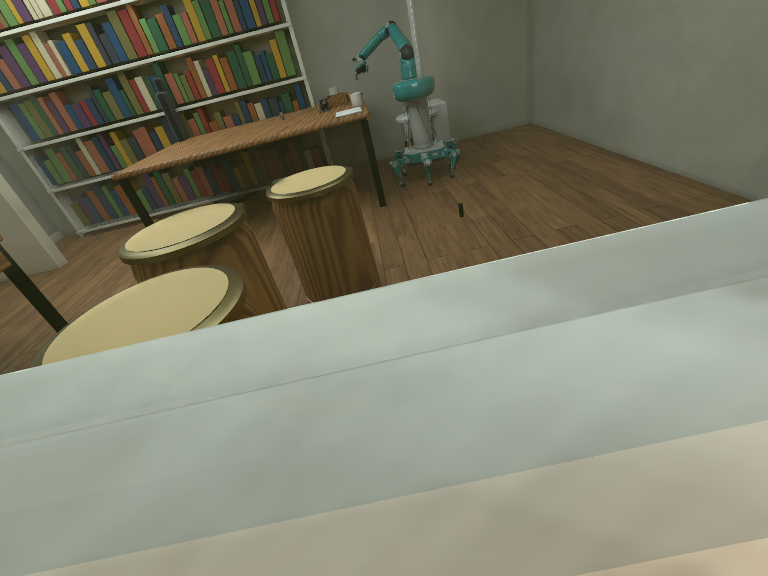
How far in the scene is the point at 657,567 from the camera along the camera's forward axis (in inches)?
3.83

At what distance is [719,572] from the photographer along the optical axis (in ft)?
0.308

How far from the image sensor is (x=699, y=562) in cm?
9.6

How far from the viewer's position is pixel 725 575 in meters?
0.093

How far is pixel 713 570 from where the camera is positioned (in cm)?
9.4

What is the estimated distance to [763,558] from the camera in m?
0.094

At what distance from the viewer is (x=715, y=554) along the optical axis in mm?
97
